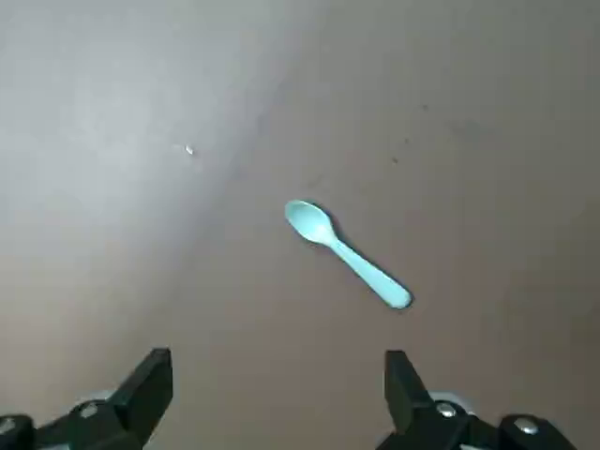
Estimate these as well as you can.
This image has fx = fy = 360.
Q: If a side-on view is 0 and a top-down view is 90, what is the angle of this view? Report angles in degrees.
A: 75
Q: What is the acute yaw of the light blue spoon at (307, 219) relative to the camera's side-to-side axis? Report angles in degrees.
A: 42
